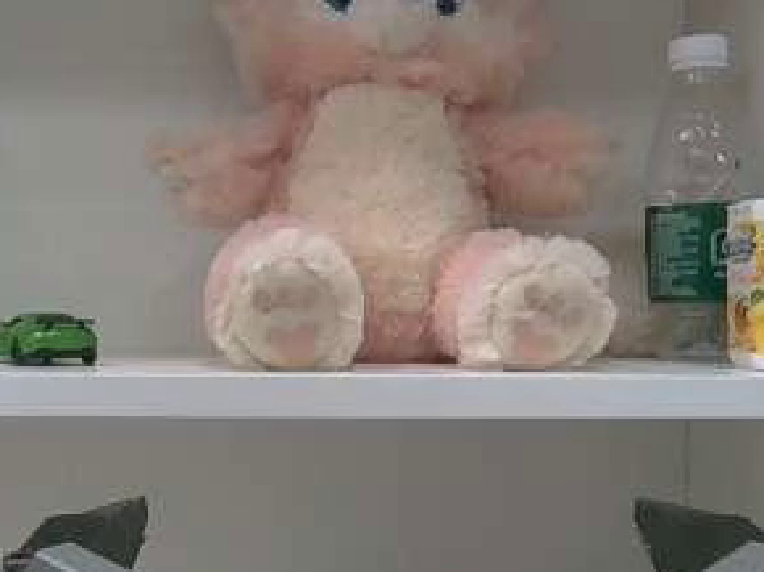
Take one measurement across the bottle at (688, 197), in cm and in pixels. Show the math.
Actual size ≈ 5.0 cm
Edges: (646, 197), (741, 197)
Size in the image = 741 - 646 = 95 px
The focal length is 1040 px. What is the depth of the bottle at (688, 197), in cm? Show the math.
Depth = focal length × actual size / size in the image = 1040 × 5.0 / 95 = 54.7 cm
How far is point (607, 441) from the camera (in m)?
0.674
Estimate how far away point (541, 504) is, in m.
0.675
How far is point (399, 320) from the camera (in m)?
0.523
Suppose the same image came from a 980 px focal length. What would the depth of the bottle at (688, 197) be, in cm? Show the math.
Depth = focal length × actual size / size in the image = 980 × 5.0 / 95 = 51.6 cm
